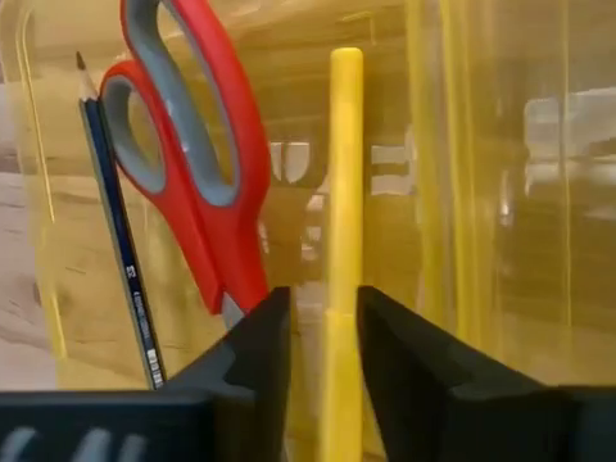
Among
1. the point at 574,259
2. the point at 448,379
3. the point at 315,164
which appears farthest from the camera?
the point at 315,164

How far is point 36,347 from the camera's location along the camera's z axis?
222 mm

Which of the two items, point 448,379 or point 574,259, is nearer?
point 448,379

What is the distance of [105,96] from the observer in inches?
5.16

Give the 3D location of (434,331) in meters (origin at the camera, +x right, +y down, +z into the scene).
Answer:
(0.023, 0.019, 0.079)

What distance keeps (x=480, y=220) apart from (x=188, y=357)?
0.13 metres

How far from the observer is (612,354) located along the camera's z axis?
108 millimetres

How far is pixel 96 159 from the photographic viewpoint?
135 millimetres

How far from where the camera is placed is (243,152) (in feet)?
0.35

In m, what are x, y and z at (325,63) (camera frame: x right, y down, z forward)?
(0.005, -0.051, 0.127)

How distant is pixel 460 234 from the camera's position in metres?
0.12

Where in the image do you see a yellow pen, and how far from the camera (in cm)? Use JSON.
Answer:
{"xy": [339, 231], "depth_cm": 11.7}

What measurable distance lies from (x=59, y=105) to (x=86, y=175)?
1.33 inches

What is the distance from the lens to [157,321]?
17.8 cm

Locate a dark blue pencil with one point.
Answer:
(117, 220)

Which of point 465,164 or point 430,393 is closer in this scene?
point 430,393

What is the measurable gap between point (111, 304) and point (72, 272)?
0.03m

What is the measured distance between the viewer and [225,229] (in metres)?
0.12

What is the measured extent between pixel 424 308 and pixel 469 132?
0.05m
